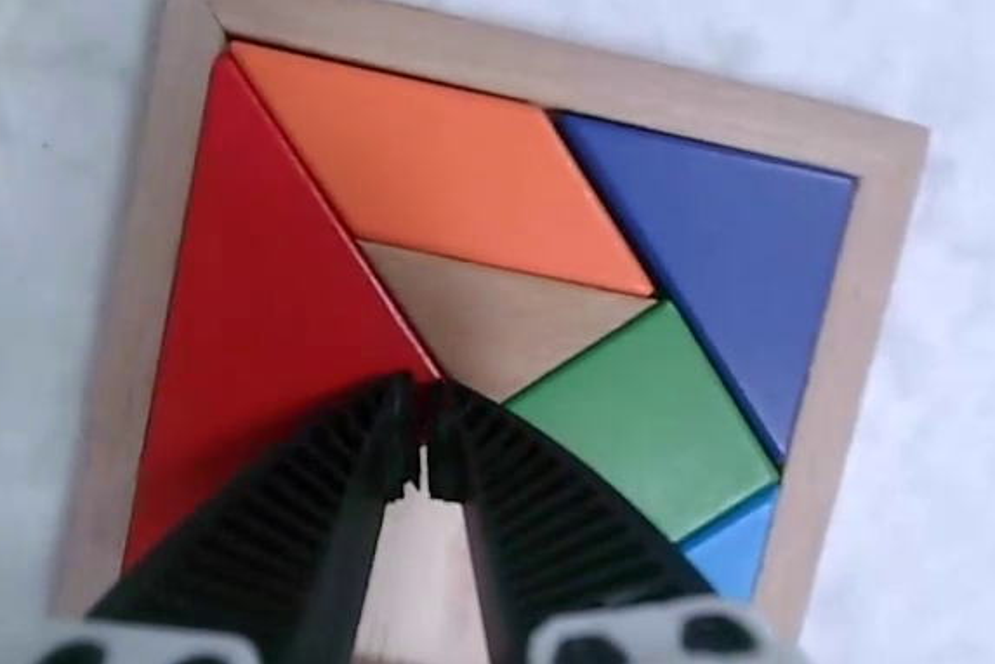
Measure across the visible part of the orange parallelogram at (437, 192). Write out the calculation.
Actual size ≈ 2.5 cm
Edge pixels: (425, 251), (460, 90)
Apparent size = √((460 - 425)² + (251 - 90)²) = 165 px
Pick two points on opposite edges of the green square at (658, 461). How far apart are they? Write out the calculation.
Actual size ≈ 3.5 cm
Edge pixels: (587, 351), (702, 529)
Apparent size = √((702 - 587)² + (529 - 351)²) = 212 px
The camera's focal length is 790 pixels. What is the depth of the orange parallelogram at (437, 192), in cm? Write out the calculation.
Depth = focal length · actual size / apparent size = 790 · 2.5 / 165 = 12.0 cm
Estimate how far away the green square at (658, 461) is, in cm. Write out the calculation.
Depth = focal length · actual size / apparent size = 790 · 3.5 / 212 = 13.0 cm
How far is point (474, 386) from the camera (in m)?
0.125
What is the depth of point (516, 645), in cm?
7.8
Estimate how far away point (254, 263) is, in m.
0.124
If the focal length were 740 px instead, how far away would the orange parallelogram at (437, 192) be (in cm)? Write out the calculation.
Depth = focal length · actual size / apparent size = 740 · 2.5 / 165 = 11.2 cm
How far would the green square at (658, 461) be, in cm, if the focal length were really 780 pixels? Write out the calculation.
Depth = focal length · actual size / apparent size = 780 · 3.5 / 212 = 12.9 cm
